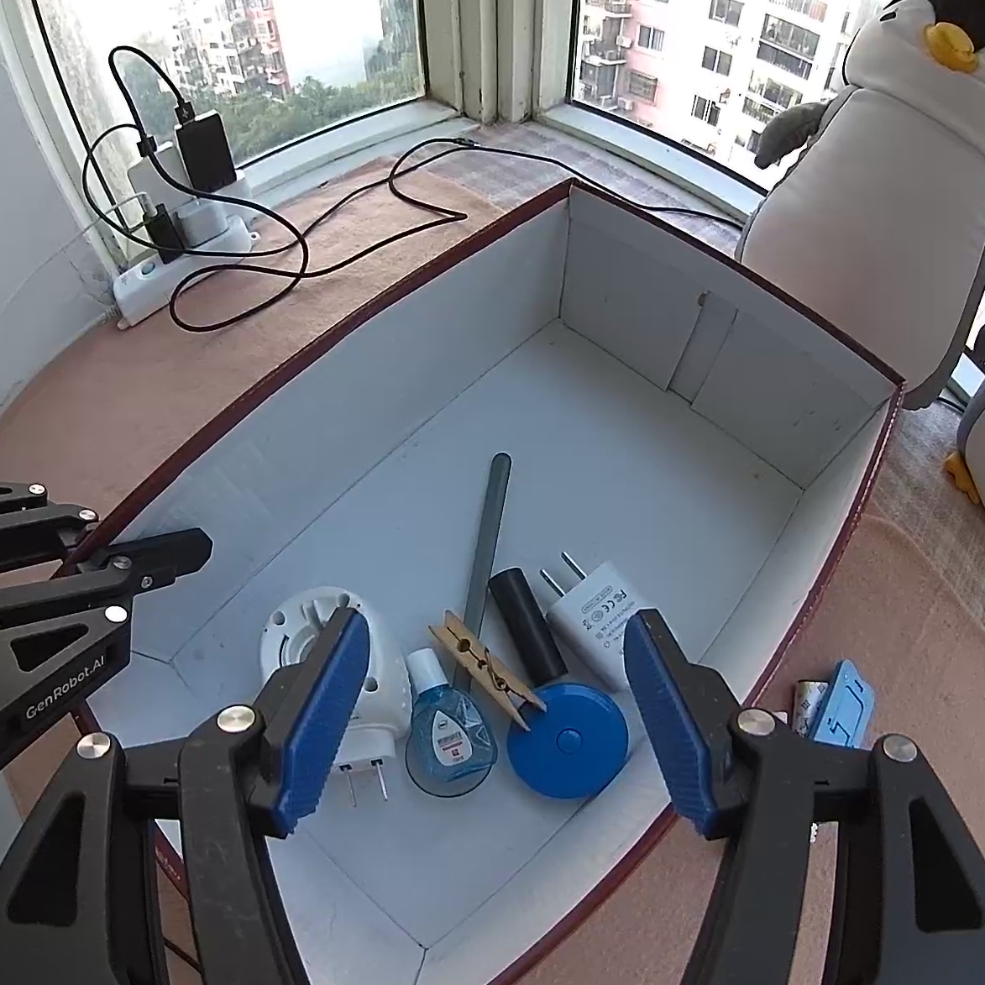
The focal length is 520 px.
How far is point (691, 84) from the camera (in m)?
0.355
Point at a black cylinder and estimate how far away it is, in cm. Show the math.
Position in the image: (530, 619)
Edges: (502, 571), (552, 681)
Apparent size = sqrt((552 - 502)^2 + (681 - 571)^2) = 121 px
Physical size: about 5.2 cm
Depth = focal length * physical size / apparent size = 520 * 5.2 / 121 = 22.3 cm
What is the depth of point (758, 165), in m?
0.273
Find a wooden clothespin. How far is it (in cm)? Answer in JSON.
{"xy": [489, 668], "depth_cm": 19.7}
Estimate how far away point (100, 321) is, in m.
0.327
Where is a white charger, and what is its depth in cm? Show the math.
Position in the image: (597, 606)
Edges: (568, 644), (632, 586)
Apparent size = sqrt((632 - 568)^2 + (644 - 586)^2) = 86 px
Physical size: about 3.6 cm
Depth = focal length * physical size / apparent size = 520 * 3.6 / 86 = 21.8 cm
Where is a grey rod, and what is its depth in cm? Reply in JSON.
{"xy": [492, 524], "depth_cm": 24.6}
